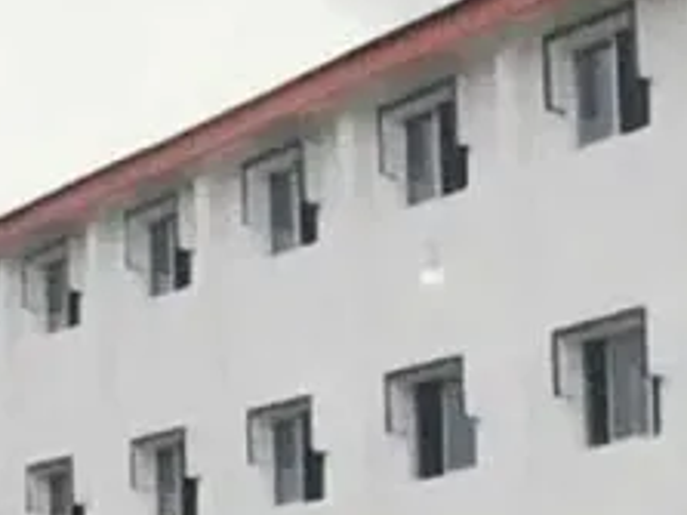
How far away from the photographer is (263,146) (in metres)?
25.8

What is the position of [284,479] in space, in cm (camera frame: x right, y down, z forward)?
(-54, 205, 2558)

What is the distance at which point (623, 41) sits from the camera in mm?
21702

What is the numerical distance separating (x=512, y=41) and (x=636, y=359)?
2899mm

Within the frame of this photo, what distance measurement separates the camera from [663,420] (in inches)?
813

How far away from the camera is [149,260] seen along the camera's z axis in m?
27.9

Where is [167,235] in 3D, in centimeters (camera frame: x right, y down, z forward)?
(-175, -22, 2767)

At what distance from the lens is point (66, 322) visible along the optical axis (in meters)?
29.6

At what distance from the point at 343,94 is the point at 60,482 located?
739 cm

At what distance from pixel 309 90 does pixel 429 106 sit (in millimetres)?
1162

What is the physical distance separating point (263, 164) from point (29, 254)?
16.6 feet

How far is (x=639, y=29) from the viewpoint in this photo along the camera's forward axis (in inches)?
841

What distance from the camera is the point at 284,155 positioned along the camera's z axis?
2564 cm

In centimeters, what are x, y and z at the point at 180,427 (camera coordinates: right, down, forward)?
(-159, 165, 2694)

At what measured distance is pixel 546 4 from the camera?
21.7 meters

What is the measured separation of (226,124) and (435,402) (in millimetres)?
3552

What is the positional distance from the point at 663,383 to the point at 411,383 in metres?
3.63

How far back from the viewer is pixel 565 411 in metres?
21.8
